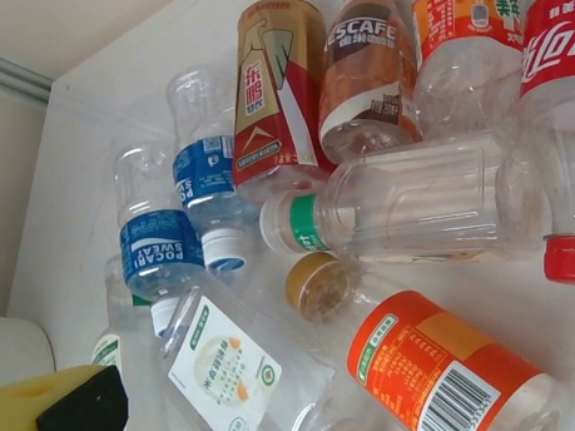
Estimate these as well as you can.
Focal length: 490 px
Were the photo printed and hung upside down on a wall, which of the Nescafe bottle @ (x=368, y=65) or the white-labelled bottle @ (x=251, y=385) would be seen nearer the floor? The Nescafe bottle
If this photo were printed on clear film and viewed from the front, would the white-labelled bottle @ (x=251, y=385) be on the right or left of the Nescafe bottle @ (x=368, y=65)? Left
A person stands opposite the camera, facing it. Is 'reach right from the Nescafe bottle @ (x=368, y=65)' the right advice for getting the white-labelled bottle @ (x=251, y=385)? Yes
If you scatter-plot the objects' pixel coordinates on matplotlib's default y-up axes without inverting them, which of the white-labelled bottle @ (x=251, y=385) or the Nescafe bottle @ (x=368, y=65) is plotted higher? The white-labelled bottle
